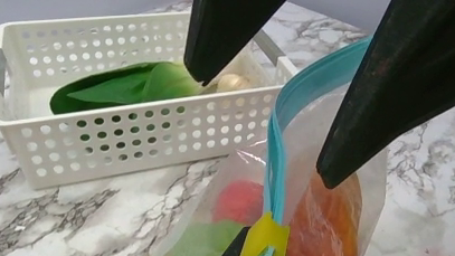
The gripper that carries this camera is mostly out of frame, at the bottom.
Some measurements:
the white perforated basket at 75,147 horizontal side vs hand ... left
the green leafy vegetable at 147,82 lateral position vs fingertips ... 0.123 m left
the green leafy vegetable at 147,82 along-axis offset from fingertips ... 0.284 m
